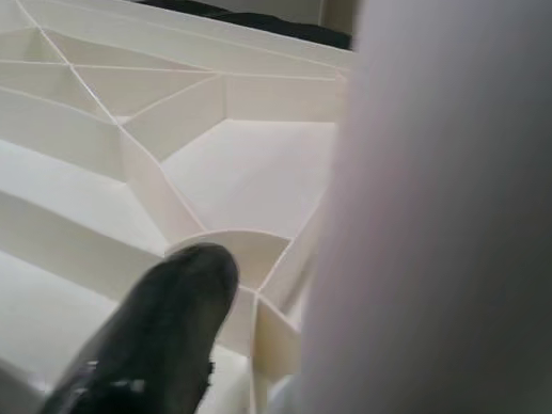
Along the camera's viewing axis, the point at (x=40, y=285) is 13.6cm out.
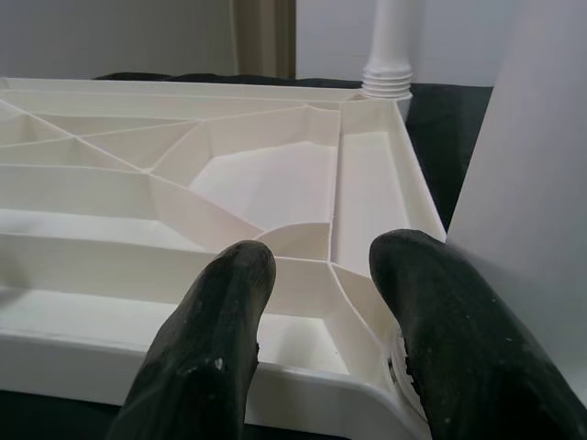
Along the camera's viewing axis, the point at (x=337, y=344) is 13.2cm out.
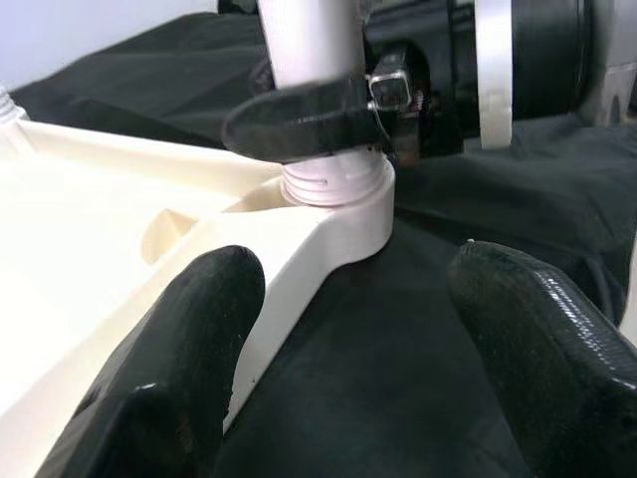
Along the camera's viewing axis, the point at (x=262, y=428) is 13.3cm out.
